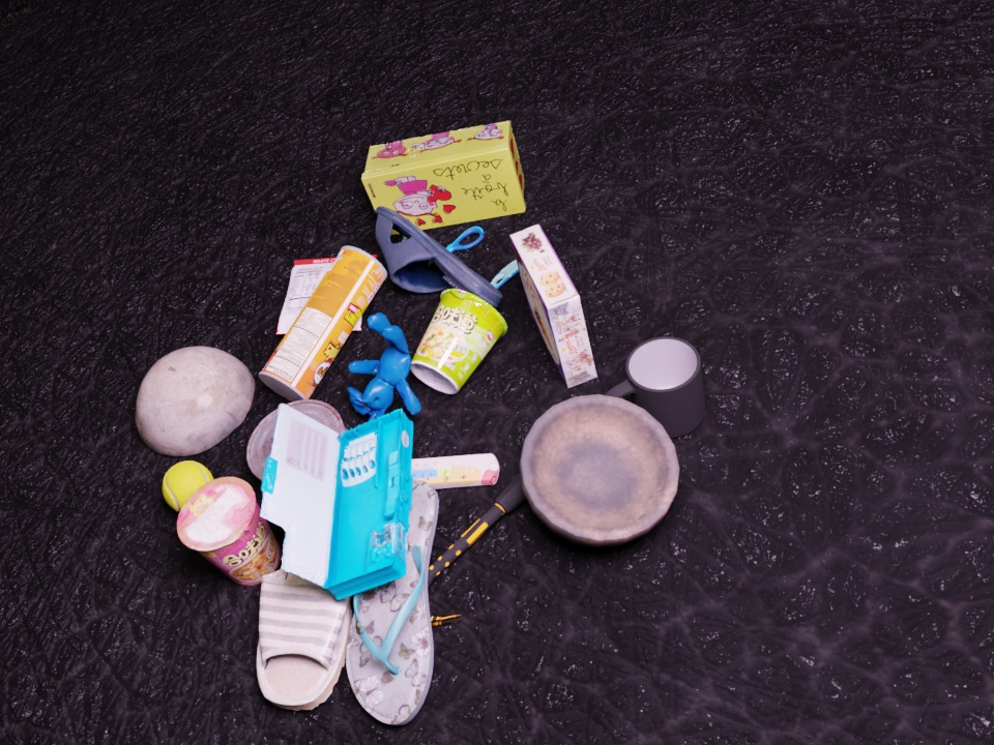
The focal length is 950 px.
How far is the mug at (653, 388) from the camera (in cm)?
106.1
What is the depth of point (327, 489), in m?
1.019
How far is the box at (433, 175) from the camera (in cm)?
140.3
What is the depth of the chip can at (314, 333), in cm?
129.1
